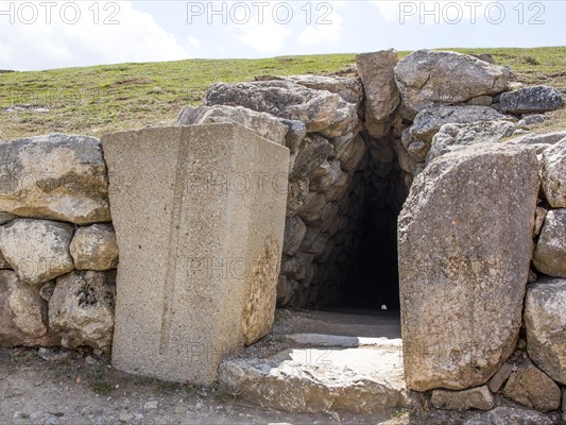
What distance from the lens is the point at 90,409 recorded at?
3650 mm

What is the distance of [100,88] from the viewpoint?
10428 mm

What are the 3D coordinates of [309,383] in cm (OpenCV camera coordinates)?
(18, 114, 361)

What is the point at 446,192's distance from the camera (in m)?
3.46

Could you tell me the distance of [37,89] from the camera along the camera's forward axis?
10.7 metres

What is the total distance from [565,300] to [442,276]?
2.42 feet

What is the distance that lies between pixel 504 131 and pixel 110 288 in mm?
3718

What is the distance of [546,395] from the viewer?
3.38 meters

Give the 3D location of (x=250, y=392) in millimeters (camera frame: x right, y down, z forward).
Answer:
(-226, 1241, 3730)

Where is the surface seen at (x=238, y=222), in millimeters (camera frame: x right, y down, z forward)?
(-324, 73, 3933)

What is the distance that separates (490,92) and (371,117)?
157 cm

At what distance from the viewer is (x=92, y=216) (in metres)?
4.24

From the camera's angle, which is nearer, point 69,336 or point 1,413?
point 1,413

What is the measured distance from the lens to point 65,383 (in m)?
3.96

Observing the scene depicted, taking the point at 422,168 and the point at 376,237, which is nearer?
the point at 422,168

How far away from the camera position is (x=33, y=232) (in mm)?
4268

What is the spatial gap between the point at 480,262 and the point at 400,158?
4.45 m

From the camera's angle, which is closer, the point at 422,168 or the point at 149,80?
the point at 422,168

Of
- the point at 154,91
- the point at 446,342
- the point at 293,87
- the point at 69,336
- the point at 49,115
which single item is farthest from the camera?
the point at 154,91

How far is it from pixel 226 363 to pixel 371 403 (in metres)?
1.03

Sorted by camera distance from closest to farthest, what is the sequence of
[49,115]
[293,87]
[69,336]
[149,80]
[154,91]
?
1. [69,336]
2. [293,87]
3. [49,115]
4. [154,91]
5. [149,80]

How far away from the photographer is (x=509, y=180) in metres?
3.40

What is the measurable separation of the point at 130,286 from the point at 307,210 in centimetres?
365
